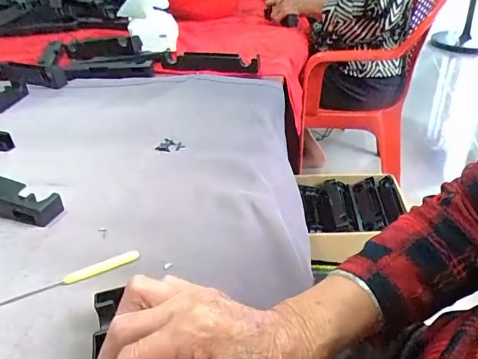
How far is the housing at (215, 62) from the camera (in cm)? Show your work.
Opposite edges: (160, 60), (259, 64)
Real size ~ 18.7 cm
Size in pixels = sqrt((259 - 160)**2 + (64 - 60)**2) = 99 px
Focal length ~ 400 px
Depth = focal length * real size / size in pixels = 400 * 18.7 / 99 = 75.6 cm
